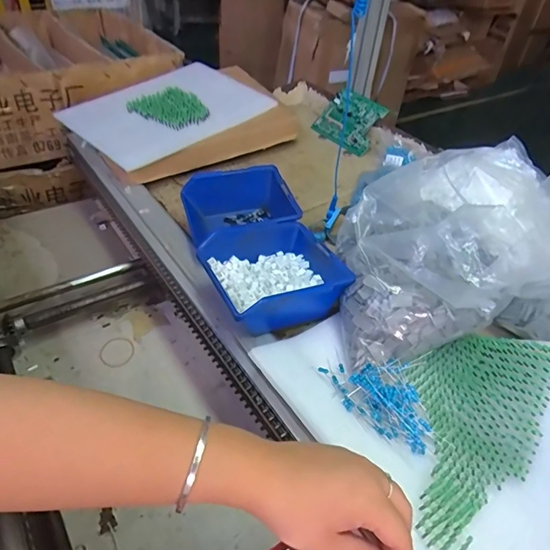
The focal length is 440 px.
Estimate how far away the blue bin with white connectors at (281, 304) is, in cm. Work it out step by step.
Edges: (227, 227), (319, 319)
Real span ≈ 13.9 cm
Apparent span = √((319 − 227)² + (319 − 227)²) = 130 px
Distance from the camera = focal length × real span ÷ apparent span = 440 × 13.9 ÷ 130 = 47.0 cm
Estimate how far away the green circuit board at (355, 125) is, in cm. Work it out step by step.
Edges: (314, 121), (367, 150)
Real span ≈ 10.7 cm
Apparent span = √((367 − 314)² + (150 − 121)²) = 60 px
Distance from the camera = focal length × real span ÷ apparent span = 440 × 10.7 ÷ 60 = 78.5 cm
